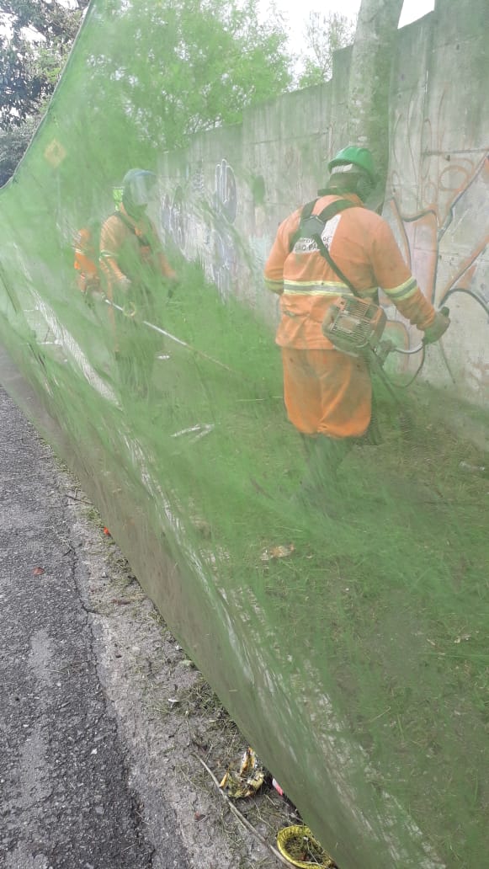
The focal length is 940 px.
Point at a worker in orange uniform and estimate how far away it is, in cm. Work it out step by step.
Location: (315, 292)
Edge pixels: (320, 500), (351, 146)
Size in the image = √((351 − 320)² + (500 − 146)²) = 355 px
True size ≈ 174.8 cm
Depth = focal length × true size / size in the image = 940 × 174.8 / 355 = 462.9 cm
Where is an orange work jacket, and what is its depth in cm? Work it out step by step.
Location: (322, 282)
Edge pixels: (268, 288), (402, 258)
Size in the image = √((402 − 268)² + (288 − 258)²) = 137 px
True size ≈ 64.6 cm
Depth = focal length × true size / size in the image = 940 × 64.6 / 137 = 443.2 cm
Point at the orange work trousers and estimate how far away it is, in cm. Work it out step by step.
Location: (326, 391)
Edge pixels: (281, 350), (367, 429)
Size in the image = √((367 − 281)² + (429 − 350)²) = 117 px
True size ≈ 59.2 cm
Depth = focal length × true size / size in the image = 940 × 59.2 / 117 = 475.6 cm
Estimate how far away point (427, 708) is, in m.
5.074
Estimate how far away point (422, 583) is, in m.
4.737
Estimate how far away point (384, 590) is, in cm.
508.7
